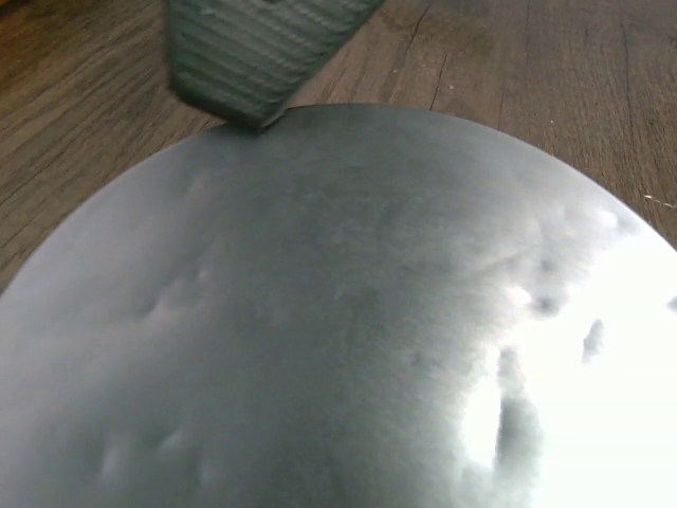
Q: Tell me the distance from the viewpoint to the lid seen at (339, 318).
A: Roughly 1.8 inches.
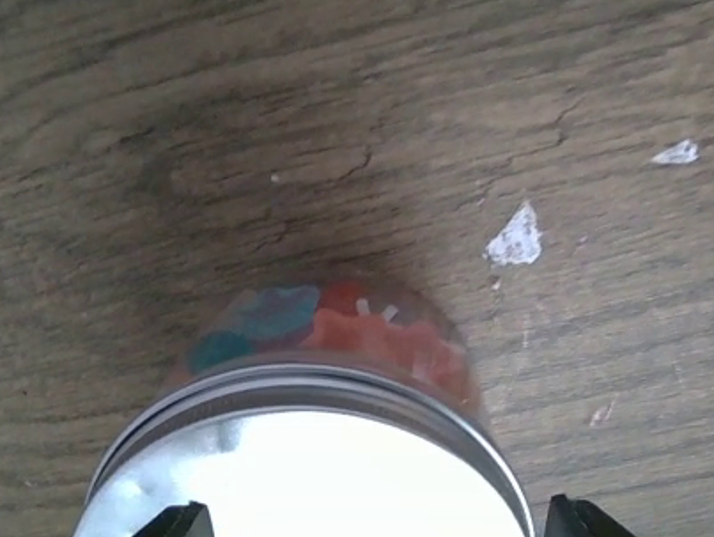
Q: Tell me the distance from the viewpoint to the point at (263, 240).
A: Roughly 6.6 inches.
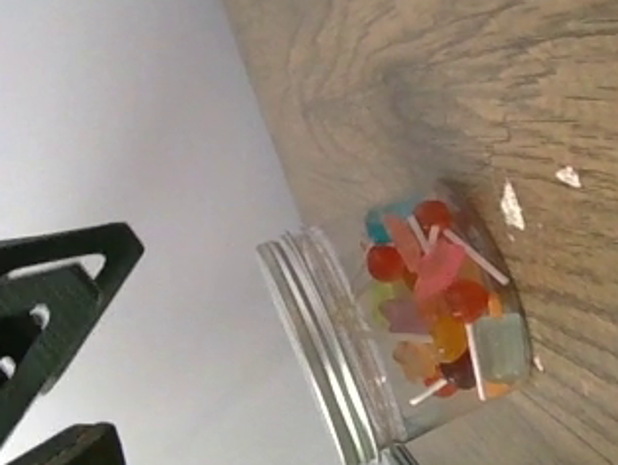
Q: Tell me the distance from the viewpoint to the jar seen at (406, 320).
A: Roughly 9.5 inches.
